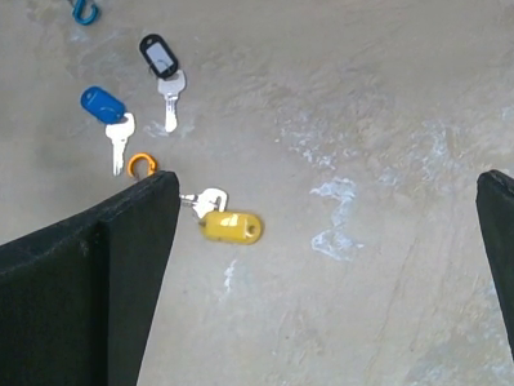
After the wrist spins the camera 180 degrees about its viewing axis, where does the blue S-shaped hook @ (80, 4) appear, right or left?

right

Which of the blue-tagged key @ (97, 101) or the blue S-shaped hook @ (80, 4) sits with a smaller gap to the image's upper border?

the blue S-shaped hook

